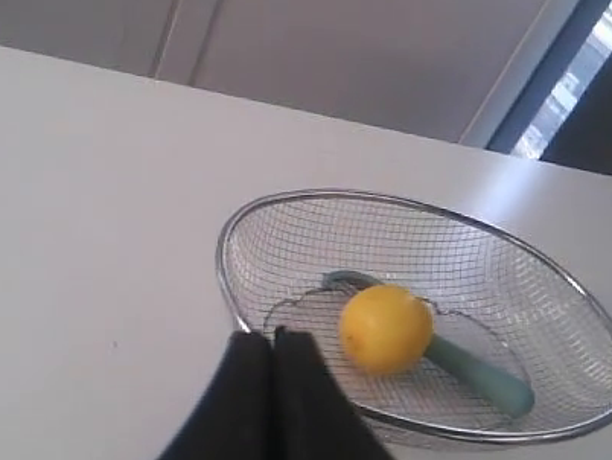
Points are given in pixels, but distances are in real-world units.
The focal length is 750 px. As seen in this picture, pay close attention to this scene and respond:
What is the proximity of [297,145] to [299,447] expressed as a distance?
0.65 metres

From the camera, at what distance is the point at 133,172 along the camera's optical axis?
0.58m

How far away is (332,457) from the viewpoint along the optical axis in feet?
0.27

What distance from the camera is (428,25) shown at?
111.5 cm

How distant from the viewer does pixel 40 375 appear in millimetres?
406

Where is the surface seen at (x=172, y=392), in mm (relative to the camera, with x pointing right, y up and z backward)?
(-77, -93, -433)

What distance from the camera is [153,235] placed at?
53.5cm

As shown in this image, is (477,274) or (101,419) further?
(477,274)

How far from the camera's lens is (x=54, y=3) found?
2.997ft

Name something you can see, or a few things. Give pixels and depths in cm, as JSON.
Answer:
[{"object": "basket", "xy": [568, 430], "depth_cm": 44.1}]

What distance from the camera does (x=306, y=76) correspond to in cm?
110.6

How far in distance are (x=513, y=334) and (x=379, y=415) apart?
9.00 inches

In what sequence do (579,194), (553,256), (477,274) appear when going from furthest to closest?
(579,194) → (553,256) → (477,274)

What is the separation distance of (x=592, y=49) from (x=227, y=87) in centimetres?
60.1

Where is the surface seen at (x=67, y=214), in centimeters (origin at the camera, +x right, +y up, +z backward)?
(-16.7, 1.1, -51.7)

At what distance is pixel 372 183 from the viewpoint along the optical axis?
0.72 meters

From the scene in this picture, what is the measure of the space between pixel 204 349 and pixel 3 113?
10.55 inches

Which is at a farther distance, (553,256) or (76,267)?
(553,256)
